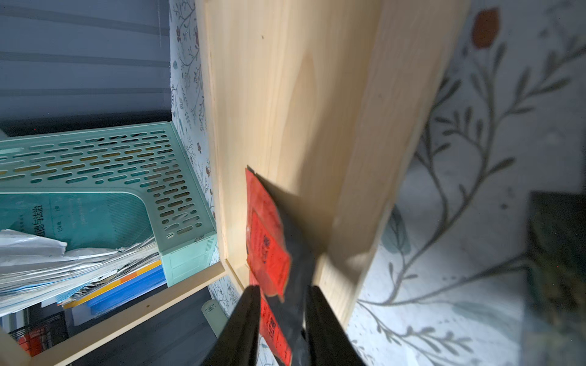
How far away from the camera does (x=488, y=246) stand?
7.2 centimetres

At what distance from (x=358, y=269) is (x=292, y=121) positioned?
2.82 inches

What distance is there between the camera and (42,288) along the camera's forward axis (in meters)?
0.248

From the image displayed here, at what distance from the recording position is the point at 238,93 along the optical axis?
0.142 m

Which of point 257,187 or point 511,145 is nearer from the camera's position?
point 511,145

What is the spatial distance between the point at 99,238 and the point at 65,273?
48 millimetres

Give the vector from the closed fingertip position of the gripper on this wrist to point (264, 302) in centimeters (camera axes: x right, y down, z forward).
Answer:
(-1.8, 5.2, 8.8)

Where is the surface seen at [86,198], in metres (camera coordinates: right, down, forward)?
(-0.295, 0.026, 0.307)

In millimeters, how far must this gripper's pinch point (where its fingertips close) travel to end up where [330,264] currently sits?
26

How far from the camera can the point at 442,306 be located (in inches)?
3.52

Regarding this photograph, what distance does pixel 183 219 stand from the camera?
338 millimetres

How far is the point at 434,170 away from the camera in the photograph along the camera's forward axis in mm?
80

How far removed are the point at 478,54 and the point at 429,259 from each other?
7.3 centimetres

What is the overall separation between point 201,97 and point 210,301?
1.523ft

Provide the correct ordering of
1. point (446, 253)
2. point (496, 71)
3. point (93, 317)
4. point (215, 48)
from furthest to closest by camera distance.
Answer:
point (93, 317) > point (215, 48) > point (446, 253) > point (496, 71)

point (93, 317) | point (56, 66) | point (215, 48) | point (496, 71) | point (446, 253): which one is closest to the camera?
point (496, 71)

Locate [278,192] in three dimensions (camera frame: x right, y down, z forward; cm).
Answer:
(-0.4, 0.8, 13.0)

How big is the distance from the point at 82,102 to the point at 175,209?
24.5cm

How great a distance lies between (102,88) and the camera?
35.9cm

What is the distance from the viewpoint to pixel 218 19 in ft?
0.457

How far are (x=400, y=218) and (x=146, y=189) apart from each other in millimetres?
376

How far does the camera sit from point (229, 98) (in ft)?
0.509

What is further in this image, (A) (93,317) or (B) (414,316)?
(A) (93,317)

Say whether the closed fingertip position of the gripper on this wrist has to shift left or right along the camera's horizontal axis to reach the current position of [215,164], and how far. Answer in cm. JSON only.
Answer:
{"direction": "left", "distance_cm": 7.2}

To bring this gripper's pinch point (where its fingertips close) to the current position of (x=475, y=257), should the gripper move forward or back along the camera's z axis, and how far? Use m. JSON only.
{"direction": "back", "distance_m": 0.019}

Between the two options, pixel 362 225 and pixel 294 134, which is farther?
pixel 294 134

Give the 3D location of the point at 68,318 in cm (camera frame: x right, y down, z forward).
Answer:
(-42.3, 25.6, 40.3)
